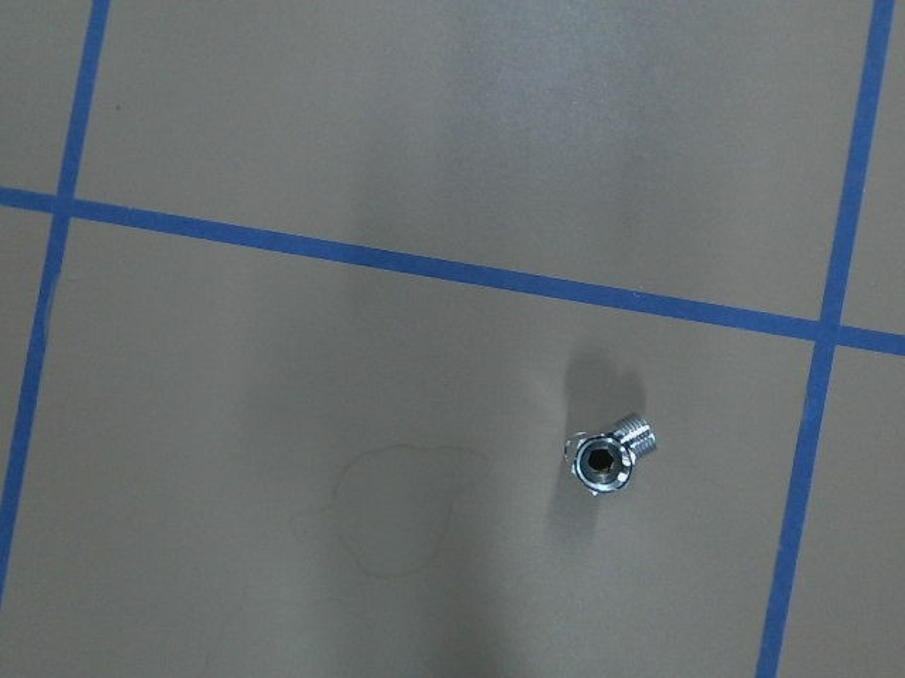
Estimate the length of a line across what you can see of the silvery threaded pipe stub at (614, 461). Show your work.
Real size ≈ 2.5 cm
Opposite edges: (604, 429), (623, 486)
Size in the image = √((623 - 604)² + (486 - 429)²) = 60 px
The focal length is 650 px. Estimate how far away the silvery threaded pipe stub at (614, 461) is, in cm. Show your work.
Distance = focal length · real size / size in the image = 650 · 2.5 / 60 = 27.1 cm
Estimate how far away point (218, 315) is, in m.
0.343
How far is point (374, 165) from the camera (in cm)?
33.8
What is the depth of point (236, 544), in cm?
34.2
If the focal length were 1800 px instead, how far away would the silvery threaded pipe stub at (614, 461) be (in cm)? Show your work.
Distance = focal length · real size / size in the image = 1800 · 2.5 / 60 = 75.0 cm
